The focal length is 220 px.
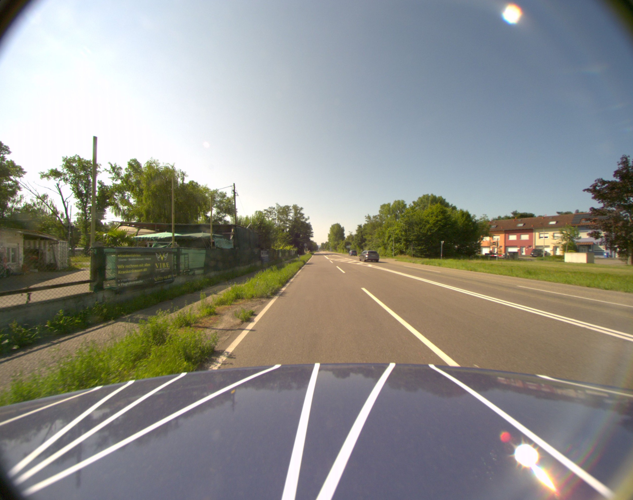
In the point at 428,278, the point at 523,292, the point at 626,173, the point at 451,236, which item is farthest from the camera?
the point at 451,236

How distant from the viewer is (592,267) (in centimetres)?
2018

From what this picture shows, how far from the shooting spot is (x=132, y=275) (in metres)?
6.93

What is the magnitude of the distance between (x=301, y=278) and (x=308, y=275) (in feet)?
4.69

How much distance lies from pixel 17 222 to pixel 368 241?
8188 centimetres

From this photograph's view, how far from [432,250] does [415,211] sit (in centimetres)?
952

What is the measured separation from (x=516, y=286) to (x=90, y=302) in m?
15.4

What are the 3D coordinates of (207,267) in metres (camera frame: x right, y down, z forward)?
(-5.74, 0.80, 11.60)

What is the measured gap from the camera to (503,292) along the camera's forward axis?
8.44m

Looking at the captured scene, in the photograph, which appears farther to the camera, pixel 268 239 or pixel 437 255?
pixel 437 255

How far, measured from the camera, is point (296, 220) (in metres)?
75.2

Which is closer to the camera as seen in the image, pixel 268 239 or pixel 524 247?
pixel 268 239

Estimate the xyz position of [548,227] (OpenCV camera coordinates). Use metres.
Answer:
(52.49, -5.74, 50.56)

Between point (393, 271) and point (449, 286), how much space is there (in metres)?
6.63

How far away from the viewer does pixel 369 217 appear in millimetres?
68767

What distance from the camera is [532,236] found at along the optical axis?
5276 cm

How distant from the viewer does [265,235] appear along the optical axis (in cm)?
2596

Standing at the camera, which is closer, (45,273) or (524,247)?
(45,273)

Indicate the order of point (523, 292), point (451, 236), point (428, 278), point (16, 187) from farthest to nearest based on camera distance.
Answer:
point (16, 187) > point (451, 236) > point (428, 278) > point (523, 292)

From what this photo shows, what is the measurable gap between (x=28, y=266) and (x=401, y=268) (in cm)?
2748

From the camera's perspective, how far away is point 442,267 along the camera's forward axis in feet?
66.4

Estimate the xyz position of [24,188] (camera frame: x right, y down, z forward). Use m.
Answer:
(-66.83, -14.67, 50.62)

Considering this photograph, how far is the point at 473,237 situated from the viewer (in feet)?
131
